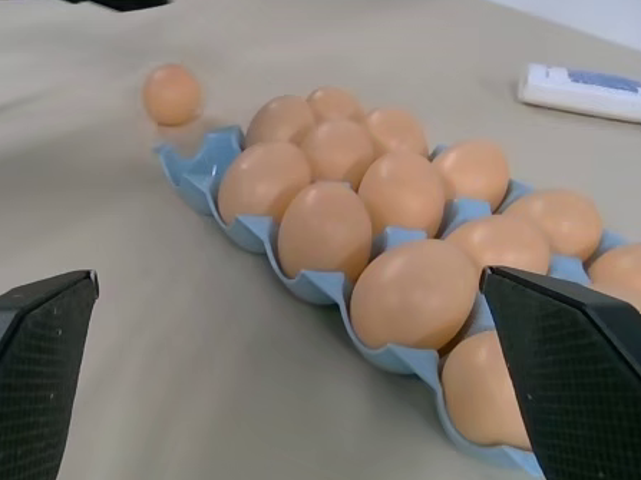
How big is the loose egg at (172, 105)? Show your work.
Physical span ≈ 4.4 cm
Edge pixels: (172, 65), (172, 128)
Span in the image = 128 - 65 = 63 px
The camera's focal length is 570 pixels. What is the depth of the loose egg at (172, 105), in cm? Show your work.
Depth = focal length × physical span / span in the image = 570 × 4.4 / 63 = 39.8 cm
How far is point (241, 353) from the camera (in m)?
0.24
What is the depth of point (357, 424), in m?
0.21
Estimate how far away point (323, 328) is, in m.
0.25
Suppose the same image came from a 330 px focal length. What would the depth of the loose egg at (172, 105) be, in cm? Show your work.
Depth = focal length × physical span / span in the image = 330 × 4.4 / 63 = 23.0 cm
